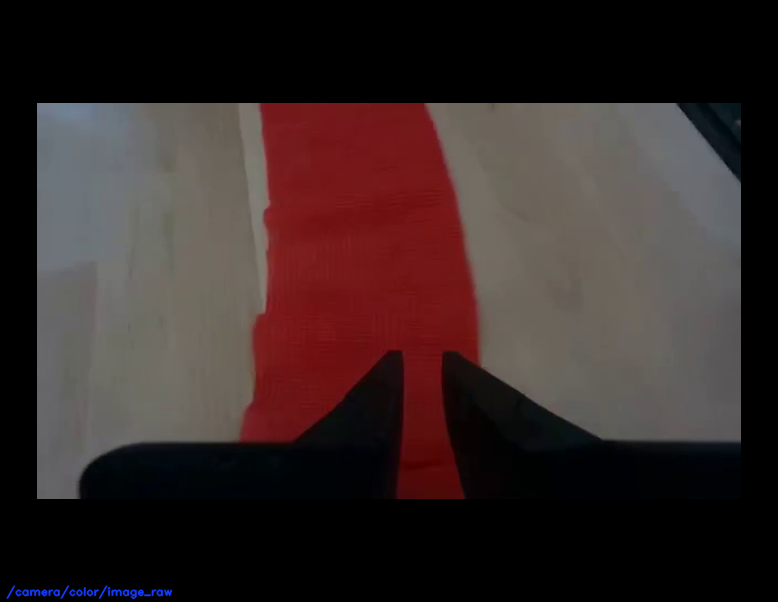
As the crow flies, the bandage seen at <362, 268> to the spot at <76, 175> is 19cm.
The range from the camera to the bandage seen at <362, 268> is 16cm.
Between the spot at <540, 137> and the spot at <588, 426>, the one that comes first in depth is the spot at <588, 426>.
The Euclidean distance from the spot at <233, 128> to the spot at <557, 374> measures 22cm.
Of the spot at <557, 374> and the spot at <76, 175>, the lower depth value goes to the spot at <557, 374>.
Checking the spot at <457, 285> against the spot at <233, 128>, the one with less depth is the spot at <457, 285>.
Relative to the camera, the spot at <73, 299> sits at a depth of 18cm.
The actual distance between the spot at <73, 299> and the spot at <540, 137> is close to 26cm.
